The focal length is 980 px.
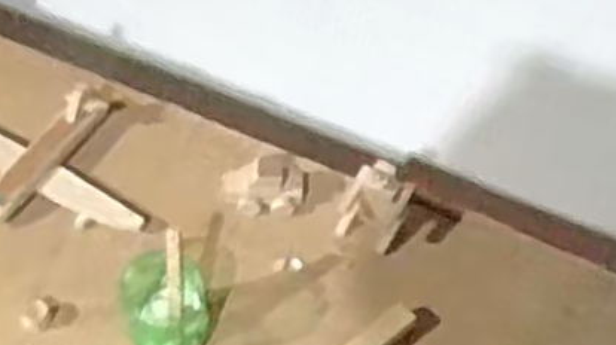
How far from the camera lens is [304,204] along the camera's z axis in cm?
77.5

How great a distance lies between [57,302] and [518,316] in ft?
1.111

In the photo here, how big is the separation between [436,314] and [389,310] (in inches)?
1.43

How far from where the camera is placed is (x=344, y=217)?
763 millimetres

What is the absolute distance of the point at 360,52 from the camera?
1.308 metres

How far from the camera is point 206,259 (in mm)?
755

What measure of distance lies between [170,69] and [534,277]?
656mm

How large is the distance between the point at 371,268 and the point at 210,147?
17.3 centimetres

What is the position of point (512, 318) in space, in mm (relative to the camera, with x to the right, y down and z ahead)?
(150, 107, 715)

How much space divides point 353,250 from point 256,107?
472 millimetres

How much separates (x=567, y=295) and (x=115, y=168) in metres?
0.370

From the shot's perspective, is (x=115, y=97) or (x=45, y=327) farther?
(x=115, y=97)

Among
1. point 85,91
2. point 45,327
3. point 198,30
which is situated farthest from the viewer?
point 198,30

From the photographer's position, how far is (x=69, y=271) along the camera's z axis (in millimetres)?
743

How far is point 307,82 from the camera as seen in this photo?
4.312 feet

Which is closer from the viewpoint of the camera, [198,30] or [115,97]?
[115,97]

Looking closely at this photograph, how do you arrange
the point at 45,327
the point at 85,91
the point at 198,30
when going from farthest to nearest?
the point at 198,30, the point at 85,91, the point at 45,327

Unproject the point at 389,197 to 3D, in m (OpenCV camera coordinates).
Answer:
(0.061, 0.019, 0.741)

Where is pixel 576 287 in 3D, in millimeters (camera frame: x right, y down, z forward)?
(200, 86, 727)

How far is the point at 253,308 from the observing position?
0.728 metres

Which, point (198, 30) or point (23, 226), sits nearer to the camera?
point (23, 226)

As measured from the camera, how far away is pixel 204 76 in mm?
1264

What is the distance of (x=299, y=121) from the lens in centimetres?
118.6
